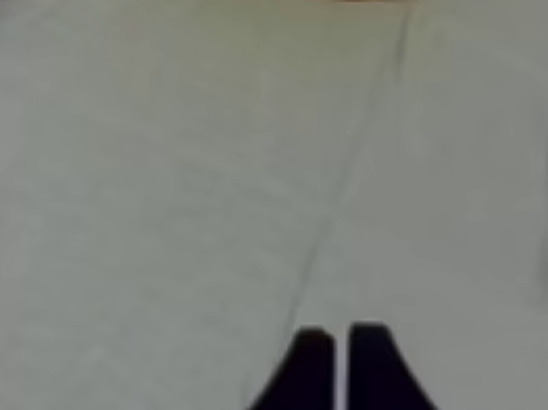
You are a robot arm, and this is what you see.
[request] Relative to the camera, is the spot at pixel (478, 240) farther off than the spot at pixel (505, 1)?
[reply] no
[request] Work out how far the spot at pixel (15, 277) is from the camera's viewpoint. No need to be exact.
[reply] Approximately 28 cm.
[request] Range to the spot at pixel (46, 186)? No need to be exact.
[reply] 31 cm, roughly.
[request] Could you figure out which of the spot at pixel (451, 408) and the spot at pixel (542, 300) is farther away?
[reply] My answer is the spot at pixel (542, 300).
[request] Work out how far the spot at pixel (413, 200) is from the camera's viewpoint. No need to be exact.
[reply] Somewhere near 36 cm.
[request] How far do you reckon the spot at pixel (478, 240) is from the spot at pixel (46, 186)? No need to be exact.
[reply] Somewhere around 19 cm.
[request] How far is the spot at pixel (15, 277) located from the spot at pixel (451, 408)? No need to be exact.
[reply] About 17 cm.
